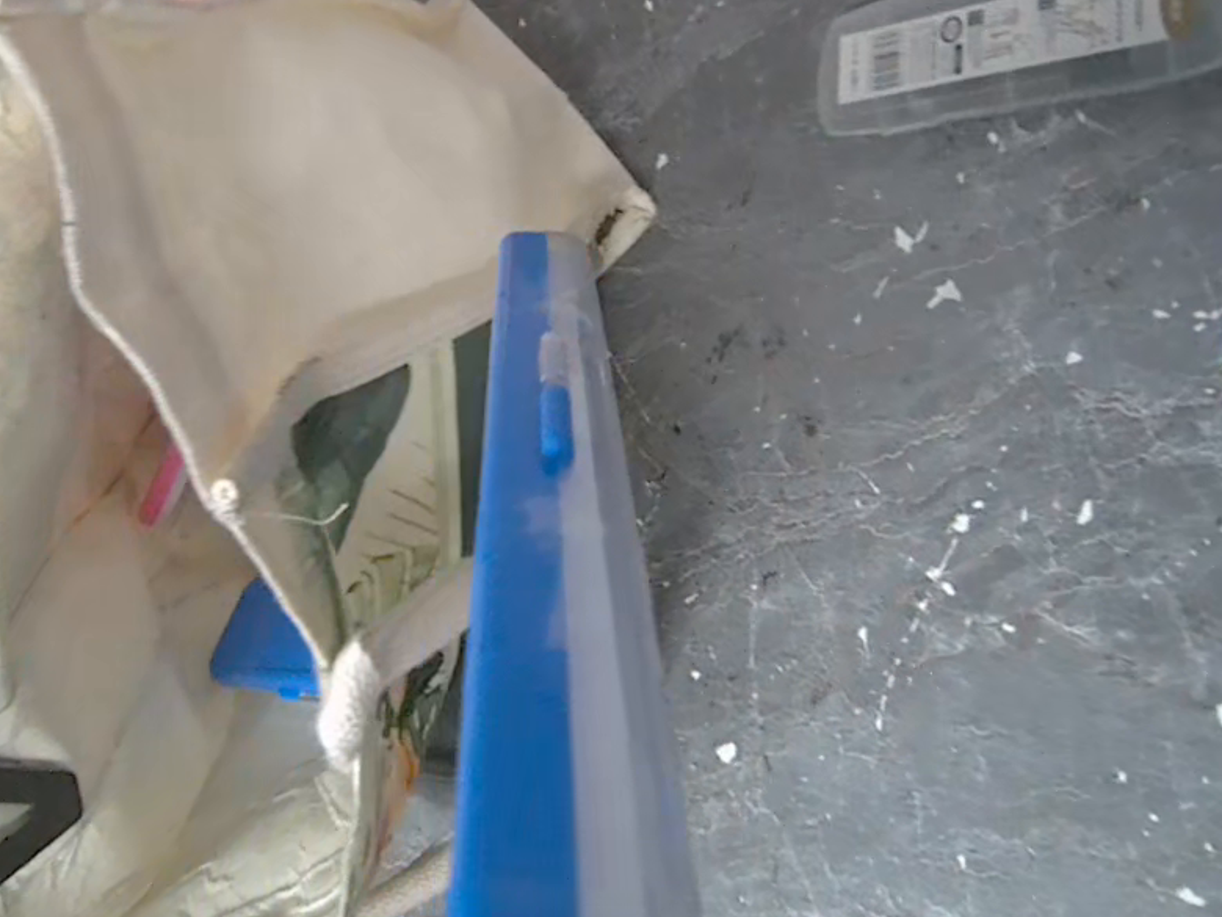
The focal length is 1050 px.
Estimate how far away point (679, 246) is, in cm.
43.2
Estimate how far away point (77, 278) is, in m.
0.233
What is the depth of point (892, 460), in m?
0.363
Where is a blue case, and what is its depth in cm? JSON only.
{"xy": [545, 654], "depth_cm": 9.3}
